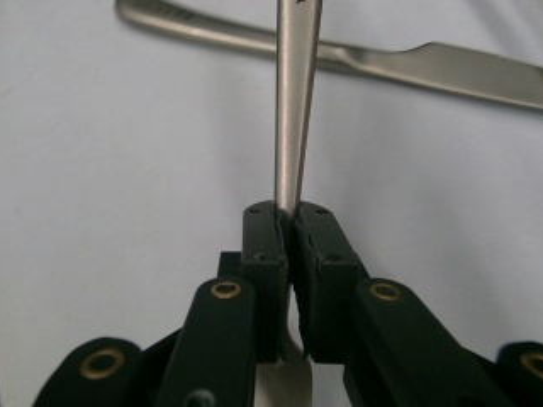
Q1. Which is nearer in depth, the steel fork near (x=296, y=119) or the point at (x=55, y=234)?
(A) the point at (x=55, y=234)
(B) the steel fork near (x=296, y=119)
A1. B

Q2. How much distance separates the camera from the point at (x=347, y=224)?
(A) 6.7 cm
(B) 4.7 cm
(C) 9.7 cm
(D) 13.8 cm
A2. D

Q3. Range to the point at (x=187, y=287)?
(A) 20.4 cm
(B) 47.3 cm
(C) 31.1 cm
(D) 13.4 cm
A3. D

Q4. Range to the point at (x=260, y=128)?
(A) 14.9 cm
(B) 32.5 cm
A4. A

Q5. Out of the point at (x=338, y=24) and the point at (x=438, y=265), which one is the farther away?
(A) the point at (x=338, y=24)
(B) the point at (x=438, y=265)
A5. A

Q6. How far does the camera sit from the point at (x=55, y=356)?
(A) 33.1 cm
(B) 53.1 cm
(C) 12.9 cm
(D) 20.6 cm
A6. C

